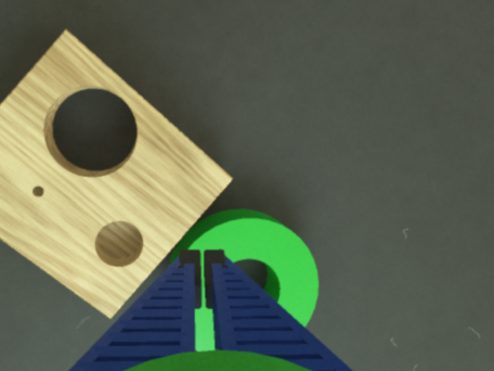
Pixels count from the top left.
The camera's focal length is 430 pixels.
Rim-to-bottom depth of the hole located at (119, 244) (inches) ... 0.5 inches
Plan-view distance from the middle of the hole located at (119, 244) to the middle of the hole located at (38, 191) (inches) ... 1.5 inches
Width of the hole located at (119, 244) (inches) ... 0.8 inches
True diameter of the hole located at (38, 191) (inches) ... 0.2 inches
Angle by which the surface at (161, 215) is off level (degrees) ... 0 deg
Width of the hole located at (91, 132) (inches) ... 1.4 inches
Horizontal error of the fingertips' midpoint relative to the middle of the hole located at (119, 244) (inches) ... 1.2 inches
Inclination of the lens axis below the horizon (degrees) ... 72 deg
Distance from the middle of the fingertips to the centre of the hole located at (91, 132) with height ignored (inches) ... 2.4 inches
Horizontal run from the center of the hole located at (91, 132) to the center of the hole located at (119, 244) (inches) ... 1.9 inches
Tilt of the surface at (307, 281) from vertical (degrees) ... 90 deg
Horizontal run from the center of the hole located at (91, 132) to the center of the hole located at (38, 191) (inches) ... 1.2 inches
